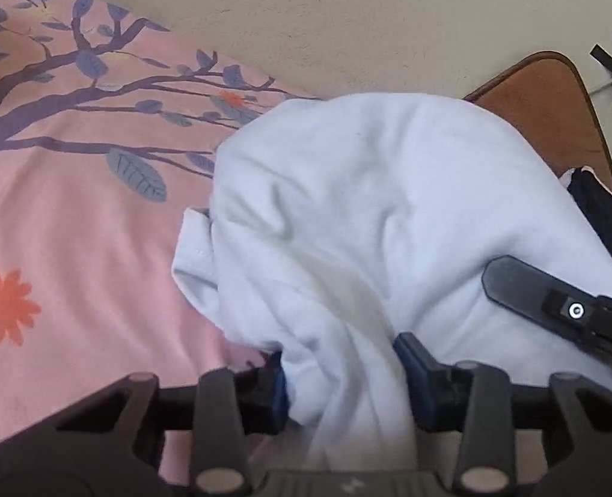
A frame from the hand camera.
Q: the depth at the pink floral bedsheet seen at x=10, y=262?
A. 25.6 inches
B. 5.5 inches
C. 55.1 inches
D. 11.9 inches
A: B
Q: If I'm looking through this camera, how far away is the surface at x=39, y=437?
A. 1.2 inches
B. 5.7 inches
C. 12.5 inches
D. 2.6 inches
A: D
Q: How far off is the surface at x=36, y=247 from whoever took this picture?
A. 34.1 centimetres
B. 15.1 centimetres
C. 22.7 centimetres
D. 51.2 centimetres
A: B
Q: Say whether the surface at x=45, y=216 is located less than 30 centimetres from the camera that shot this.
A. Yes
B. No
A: A
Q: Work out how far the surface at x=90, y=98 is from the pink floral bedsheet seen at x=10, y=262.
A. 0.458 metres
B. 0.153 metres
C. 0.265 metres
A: B
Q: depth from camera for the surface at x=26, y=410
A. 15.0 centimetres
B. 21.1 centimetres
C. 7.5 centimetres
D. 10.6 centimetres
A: D
